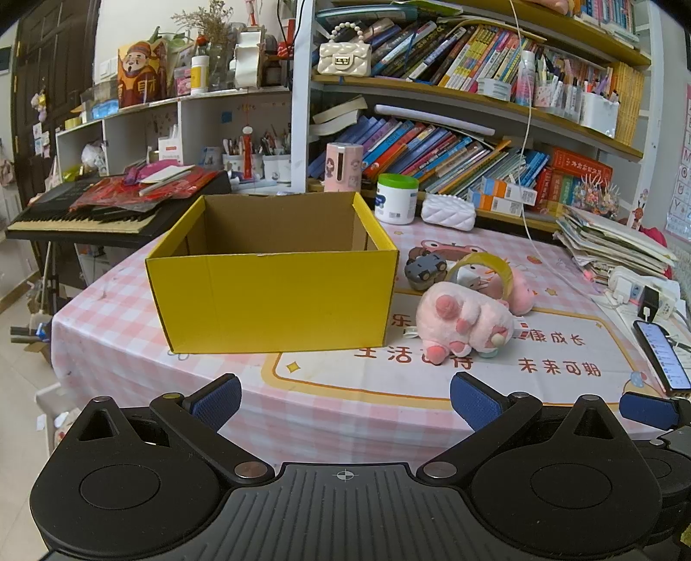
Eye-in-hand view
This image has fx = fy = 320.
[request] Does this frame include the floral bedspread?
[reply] No
[request] What depth does the camera see the open yellow cardboard box at 276,298 at? (Use 'unknown' if it's out of view.)
[reply] Close to 0.302 m.
[request] Can the camera see the pink plush pig right now?
[reply] Yes
[request] Distance to the spot at pixel 344,121 exceeds distance to the small grey toy car at 425,268 by how much? (Use 'unknown' if it's out of view.)
[reply] The spot at pixel 344,121 is 0.280 m farther back.
